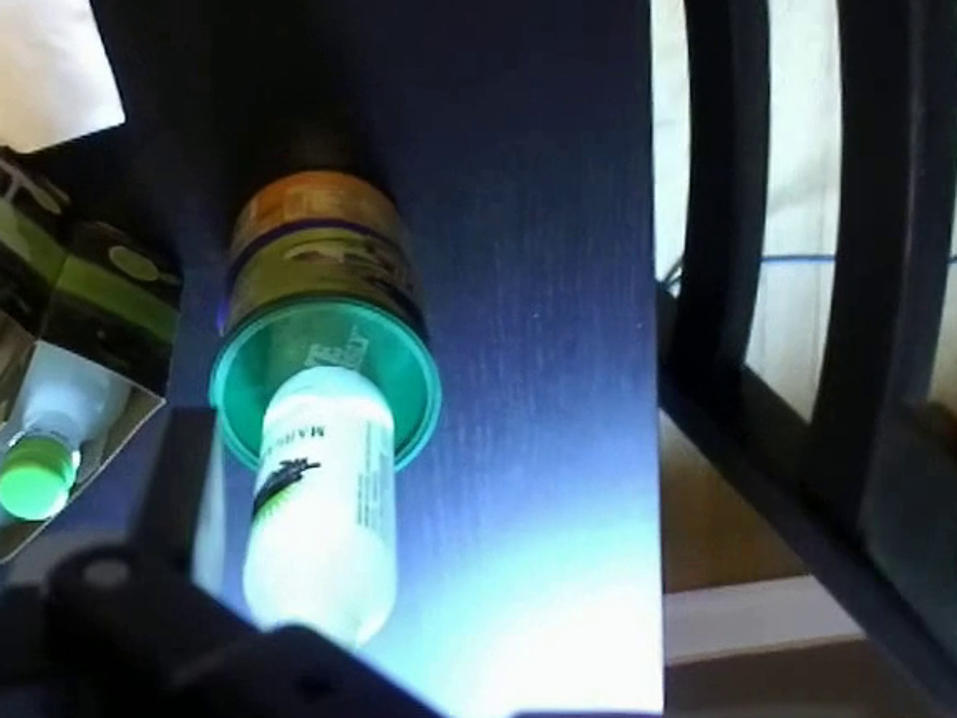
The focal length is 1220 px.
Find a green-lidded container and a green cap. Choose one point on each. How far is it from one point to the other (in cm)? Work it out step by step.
Green-lidded container: at (320, 272), depth ~ 45.4 cm
Green cap: at (32, 488), depth ~ 42.6 cm
Offset in the image plane ~ 12.6 cm
Depth offset = 45.4 - 42.6 = 2.8 cm
Straight-line distance = sqrt(offset in the image plane**2 + depth offset**2) = sqrt(12.6**2 + 2.8**2) = 12.9 cm
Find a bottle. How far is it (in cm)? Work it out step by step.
Pixel: (320, 562)
Edge pixels: (254, 507), (393, 507)
Apparent span = 393 - 254 = 139 px
Actual span ~ 4.4 cm
Depth = focal length * actual span / apparent span = 1220 * 4.4 / 139 = 38.6 cm
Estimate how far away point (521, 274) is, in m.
0.58
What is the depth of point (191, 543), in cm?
12.6
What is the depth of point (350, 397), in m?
0.43
